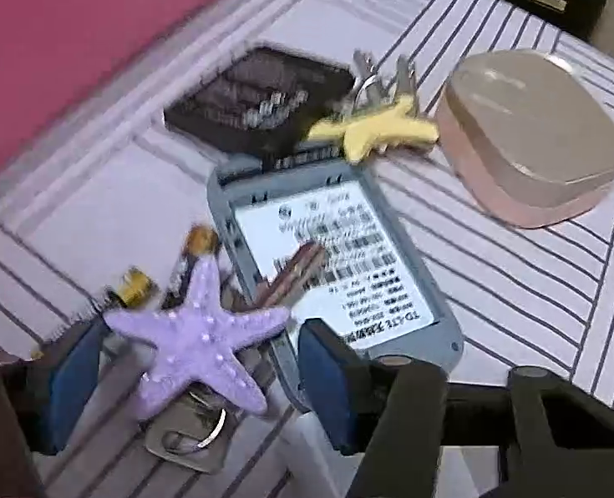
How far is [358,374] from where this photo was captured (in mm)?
105

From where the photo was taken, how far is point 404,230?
0.716ft

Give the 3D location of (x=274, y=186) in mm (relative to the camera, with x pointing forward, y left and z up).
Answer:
(217, 11, 22)

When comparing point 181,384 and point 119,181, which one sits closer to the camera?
point 181,384

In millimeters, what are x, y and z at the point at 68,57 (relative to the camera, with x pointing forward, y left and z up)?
(213, 88, 72)

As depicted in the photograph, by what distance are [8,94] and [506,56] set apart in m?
0.204

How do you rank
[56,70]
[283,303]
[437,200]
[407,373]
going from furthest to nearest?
[437,200] > [56,70] > [283,303] > [407,373]

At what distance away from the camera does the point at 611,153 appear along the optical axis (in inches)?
9.14

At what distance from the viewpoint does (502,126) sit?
8.97 inches

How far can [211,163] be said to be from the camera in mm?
230

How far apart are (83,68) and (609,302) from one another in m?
0.225

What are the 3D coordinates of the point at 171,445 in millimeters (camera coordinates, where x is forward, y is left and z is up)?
(169, 37, -57)

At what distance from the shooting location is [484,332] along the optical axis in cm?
20.7

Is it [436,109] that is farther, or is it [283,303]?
[436,109]

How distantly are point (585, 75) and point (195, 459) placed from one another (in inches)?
10.81

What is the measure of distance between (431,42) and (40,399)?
0.264 metres

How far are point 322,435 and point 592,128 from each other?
0.165m

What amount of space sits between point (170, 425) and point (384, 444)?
11.0 cm

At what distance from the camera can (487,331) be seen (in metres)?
0.208

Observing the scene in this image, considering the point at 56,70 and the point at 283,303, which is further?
the point at 56,70

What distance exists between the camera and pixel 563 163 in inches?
8.81

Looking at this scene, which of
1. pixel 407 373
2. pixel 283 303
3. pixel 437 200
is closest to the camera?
pixel 407 373

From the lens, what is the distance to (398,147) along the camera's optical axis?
0.250 m
